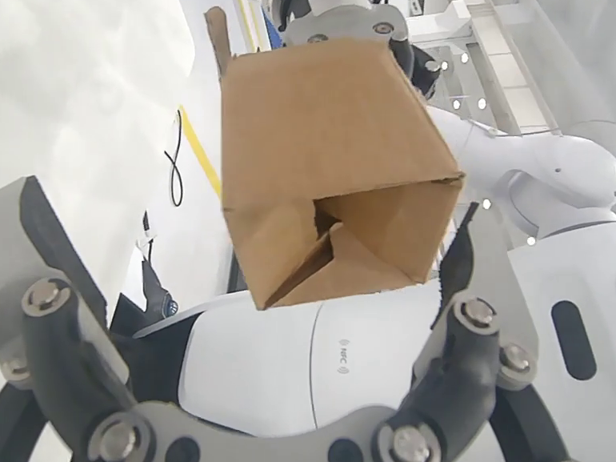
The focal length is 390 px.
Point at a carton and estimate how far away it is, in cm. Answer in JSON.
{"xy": [330, 156], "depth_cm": 13.5}
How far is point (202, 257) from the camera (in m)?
2.140
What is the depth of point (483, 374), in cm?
6.9
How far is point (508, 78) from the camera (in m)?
4.853
